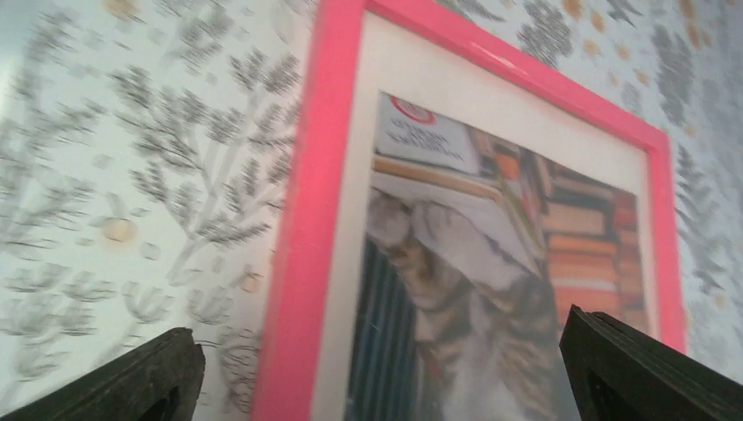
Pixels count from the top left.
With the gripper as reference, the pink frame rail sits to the left.
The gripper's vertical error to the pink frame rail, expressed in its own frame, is 55 millimetres down.
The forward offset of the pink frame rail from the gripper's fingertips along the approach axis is 43 millimetres.
